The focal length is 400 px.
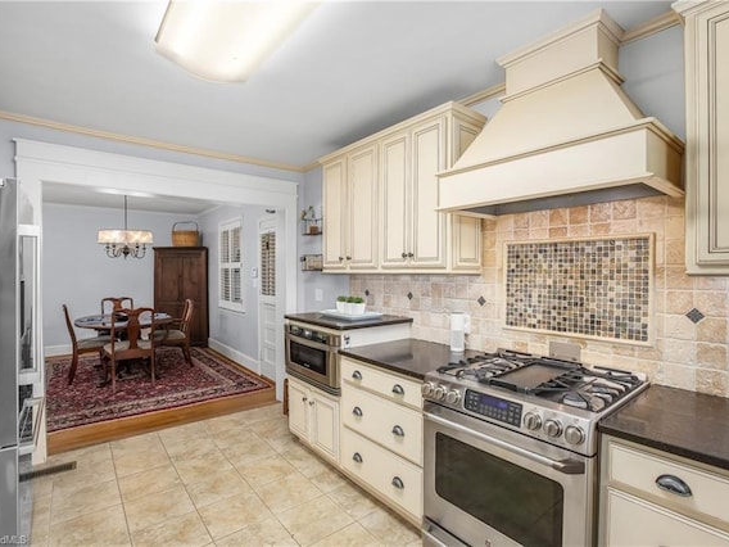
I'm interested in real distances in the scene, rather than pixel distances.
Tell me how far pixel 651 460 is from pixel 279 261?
3584 millimetres

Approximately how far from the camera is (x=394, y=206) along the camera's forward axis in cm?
268

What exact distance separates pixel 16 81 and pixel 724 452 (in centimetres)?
369

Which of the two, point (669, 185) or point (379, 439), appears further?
point (379, 439)

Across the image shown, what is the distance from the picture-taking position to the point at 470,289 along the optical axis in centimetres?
258

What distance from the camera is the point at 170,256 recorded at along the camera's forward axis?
7.24 m

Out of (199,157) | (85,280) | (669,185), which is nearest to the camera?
(669,185)

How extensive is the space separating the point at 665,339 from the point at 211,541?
8.09ft

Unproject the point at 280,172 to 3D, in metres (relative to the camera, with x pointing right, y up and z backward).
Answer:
(-0.85, 1.03, -4.11)

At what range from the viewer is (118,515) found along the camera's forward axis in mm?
2395

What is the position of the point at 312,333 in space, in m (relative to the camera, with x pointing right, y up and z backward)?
(-0.37, -0.43, -2.92)

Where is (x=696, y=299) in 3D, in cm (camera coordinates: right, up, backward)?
(141, -11, -164)

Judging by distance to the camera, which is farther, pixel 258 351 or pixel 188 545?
pixel 258 351

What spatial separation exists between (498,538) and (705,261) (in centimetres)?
138

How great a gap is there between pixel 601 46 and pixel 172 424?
13.7ft

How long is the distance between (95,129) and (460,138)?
2735mm

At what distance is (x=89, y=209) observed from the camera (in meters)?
6.87

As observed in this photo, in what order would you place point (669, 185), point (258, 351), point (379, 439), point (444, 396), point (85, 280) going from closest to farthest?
point (669, 185) → point (444, 396) → point (379, 439) → point (258, 351) → point (85, 280)

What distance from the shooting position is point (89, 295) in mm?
6920

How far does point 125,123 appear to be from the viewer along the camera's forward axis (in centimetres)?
302

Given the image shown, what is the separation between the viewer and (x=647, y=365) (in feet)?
5.86

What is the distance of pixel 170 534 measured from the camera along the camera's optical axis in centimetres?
221

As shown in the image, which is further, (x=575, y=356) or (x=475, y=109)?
(x=475, y=109)
